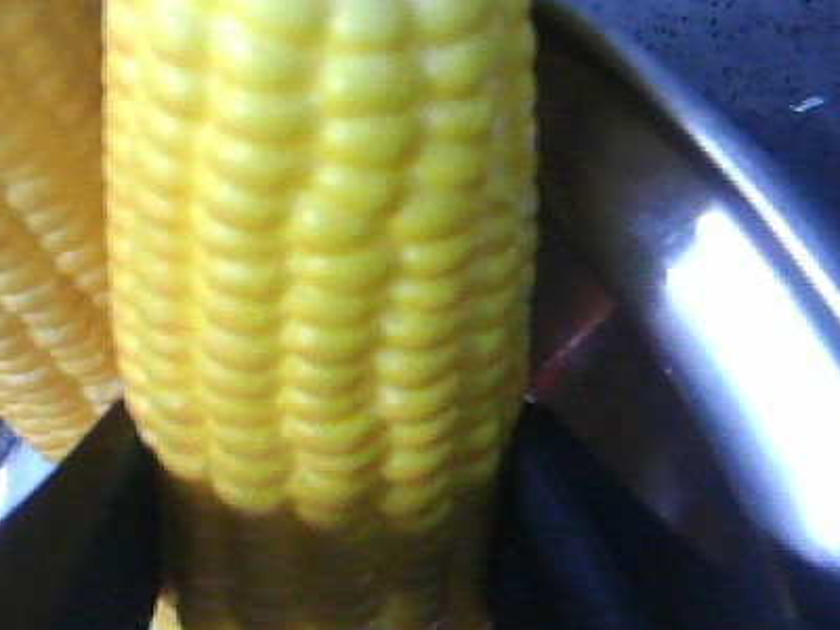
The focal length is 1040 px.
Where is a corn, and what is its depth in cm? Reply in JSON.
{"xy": [320, 57], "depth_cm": 7.4}
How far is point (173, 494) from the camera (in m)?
0.10
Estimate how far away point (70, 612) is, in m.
0.07
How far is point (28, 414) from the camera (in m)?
0.14
